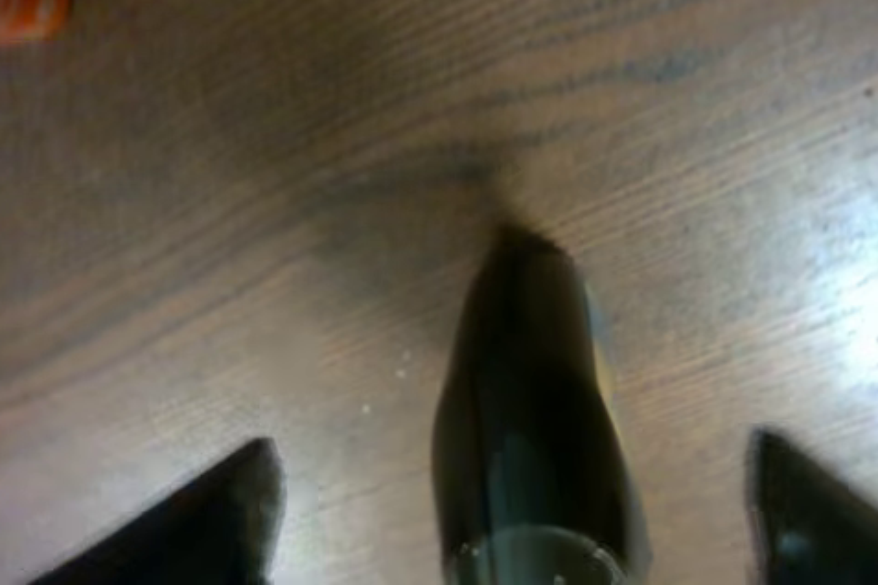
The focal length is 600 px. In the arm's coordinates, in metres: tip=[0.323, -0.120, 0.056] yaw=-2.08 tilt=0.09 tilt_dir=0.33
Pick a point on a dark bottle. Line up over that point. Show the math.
Dark bottle: pixel (542, 523)
Spot straight below the gripper: (488, 470)
Gap right in the picture ≈ 0.008 m
Gap up in the picture ≈ 0.004 m
Picture right, in the arm's axes = (cos(yaw), sin(yaw)) = (cos(-2.08), sin(-2.08)) = (-0.487, -0.873)
Picture up, in the arm's axes = (-sin(yaw), cos(yaw)) = (0.873, -0.487)
Move = gap right × picture right + gap up × picture up = 0.008 × (-0.487, -0.873) + 0.004 × (0.873, -0.487) = (0.000, -0.009) m
Goal = tip + move = (0.323, -0.120) + (0.000, -0.009) = (0.323, -0.129) m
Length of the move = √(0.000² + (-0.009)²) = 0.009 m
Lined up already (within 0.02 m)? 0.009 < 0.02, so yes
